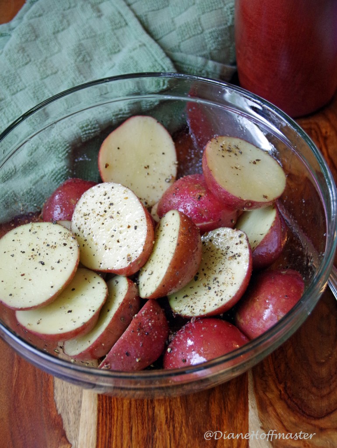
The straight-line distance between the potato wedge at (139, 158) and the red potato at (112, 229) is 6.9 cm.
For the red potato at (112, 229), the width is 5.5 cm.
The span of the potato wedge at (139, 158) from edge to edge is 5.2 cm.
